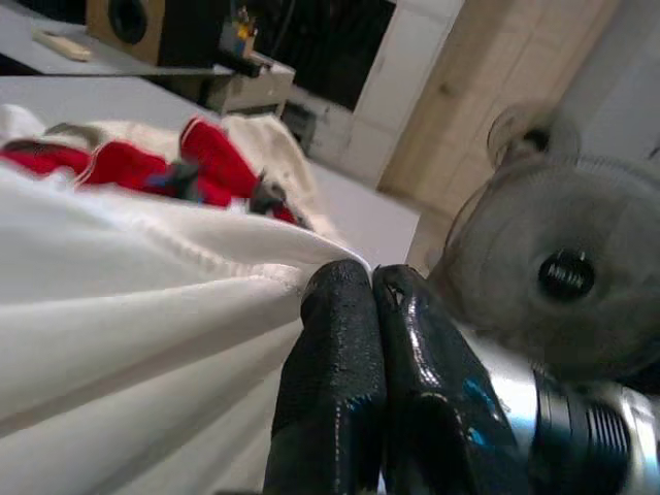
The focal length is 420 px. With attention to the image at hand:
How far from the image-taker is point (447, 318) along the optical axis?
2.89 inches

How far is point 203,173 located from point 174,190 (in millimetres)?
78

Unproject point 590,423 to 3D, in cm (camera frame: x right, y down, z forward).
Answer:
(11.5, 7.8, 18.6)

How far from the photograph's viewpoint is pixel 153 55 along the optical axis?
3.387 feet

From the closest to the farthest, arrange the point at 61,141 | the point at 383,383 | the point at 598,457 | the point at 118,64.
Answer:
the point at 383,383 → the point at 598,457 → the point at 61,141 → the point at 118,64

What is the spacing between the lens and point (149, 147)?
48.6cm

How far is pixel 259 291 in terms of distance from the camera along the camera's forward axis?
0.331 ft

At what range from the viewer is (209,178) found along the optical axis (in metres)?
0.398

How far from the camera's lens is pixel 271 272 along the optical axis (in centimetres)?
10.7

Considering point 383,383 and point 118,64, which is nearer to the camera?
point 383,383

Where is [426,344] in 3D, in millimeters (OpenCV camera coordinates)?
(14, 15, 63)

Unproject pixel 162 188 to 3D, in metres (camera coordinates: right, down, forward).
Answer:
(-0.131, -0.046, 0.319)

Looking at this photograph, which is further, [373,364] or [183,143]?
[183,143]

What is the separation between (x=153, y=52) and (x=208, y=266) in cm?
112.2

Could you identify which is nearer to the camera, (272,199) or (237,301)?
(237,301)

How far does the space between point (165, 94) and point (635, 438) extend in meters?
0.877

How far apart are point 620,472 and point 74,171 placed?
1.379 feet

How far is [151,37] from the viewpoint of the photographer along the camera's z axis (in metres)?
1.010

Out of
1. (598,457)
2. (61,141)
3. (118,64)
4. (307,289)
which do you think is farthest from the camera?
(118,64)

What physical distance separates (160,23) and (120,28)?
9.4 cm

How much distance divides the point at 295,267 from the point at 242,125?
1.585ft

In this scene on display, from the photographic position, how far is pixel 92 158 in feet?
1.213

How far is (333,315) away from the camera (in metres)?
0.068
